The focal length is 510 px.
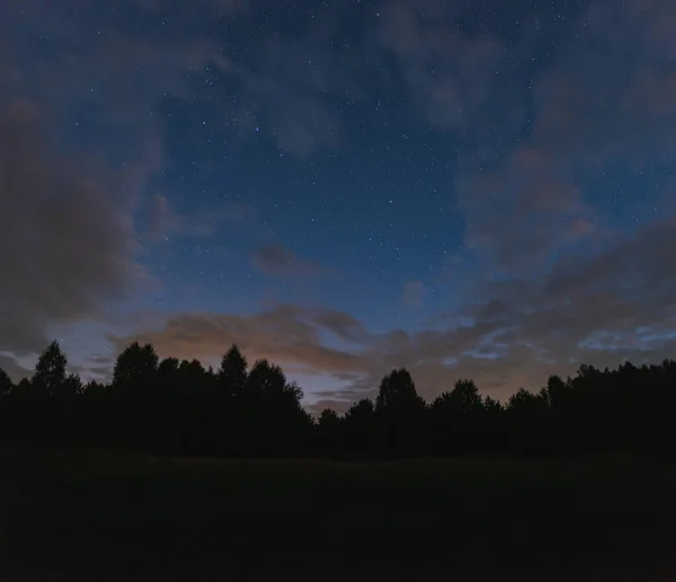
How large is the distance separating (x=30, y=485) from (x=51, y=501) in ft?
12.9

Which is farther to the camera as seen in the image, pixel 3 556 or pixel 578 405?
pixel 578 405

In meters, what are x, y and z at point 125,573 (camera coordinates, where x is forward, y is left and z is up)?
(12.52, 5.18, -6.88)

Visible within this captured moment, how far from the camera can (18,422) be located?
7162 cm

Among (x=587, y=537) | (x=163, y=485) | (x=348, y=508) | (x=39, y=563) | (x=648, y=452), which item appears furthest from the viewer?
(x=648, y=452)

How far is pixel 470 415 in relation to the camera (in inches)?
2704

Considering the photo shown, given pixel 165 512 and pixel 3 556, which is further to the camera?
pixel 165 512

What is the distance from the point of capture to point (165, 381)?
7925 cm

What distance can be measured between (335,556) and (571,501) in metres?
13.1

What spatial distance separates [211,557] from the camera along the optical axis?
45.5 ft

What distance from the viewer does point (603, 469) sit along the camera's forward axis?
3616 cm

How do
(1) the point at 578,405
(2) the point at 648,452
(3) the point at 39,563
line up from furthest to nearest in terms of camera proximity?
1. (1) the point at 578,405
2. (2) the point at 648,452
3. (3) the point at 39,563

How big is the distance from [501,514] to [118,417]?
207 feet

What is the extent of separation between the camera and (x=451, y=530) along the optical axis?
17.1 m

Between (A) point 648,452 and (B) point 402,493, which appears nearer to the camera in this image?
(B) point 402,493

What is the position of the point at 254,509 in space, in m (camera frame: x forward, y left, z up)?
(19.55, 3.19, -8.30)

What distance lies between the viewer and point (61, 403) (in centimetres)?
7356

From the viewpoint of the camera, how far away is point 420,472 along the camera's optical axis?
30.9m

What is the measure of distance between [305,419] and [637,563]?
66574 millimetres

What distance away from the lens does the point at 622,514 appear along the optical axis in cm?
2044

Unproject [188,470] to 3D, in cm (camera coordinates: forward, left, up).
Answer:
(2938, 854, -1028)

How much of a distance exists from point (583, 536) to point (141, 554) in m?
13.7

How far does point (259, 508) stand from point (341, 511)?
3159mm
